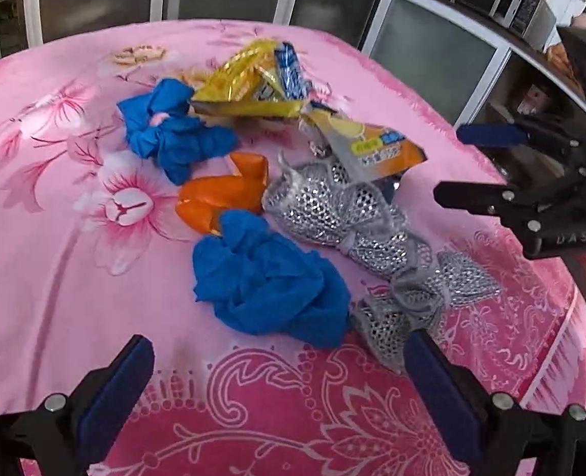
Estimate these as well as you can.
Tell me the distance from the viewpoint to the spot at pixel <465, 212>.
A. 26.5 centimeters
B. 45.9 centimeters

A.

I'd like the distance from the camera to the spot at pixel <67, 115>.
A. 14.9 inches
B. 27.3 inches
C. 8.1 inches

C.

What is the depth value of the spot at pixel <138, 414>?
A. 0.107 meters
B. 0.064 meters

A.

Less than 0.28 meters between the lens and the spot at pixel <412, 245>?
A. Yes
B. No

A.

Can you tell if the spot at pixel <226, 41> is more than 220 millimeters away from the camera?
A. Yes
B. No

A.

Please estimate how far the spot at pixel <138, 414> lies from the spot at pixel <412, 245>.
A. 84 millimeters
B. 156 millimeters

B.

